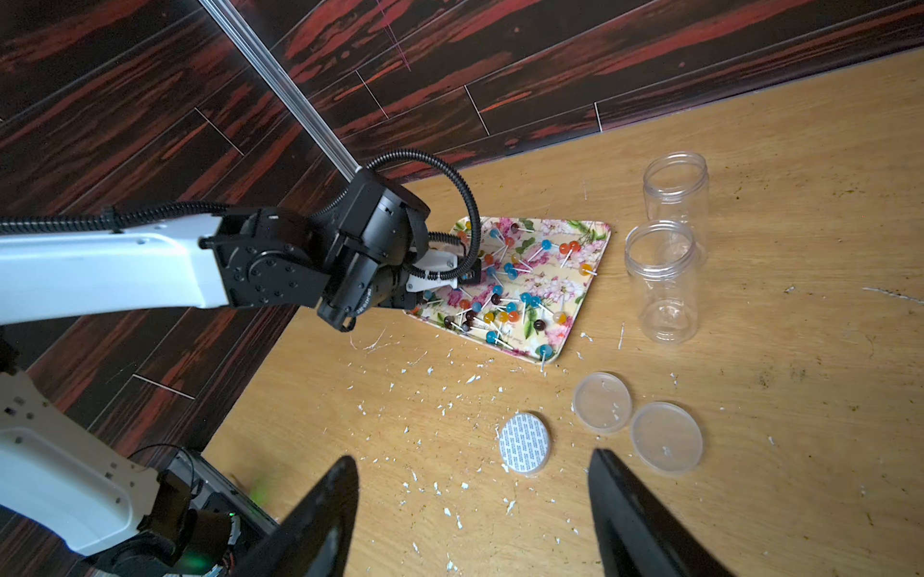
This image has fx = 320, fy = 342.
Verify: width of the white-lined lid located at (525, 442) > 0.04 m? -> yes
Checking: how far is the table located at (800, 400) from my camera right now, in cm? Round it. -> It's 26 cm away.
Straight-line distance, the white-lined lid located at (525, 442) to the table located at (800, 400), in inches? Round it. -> Roughly 9 in in a straight line.
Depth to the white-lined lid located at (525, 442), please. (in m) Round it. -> About 0.33 m from the camera.
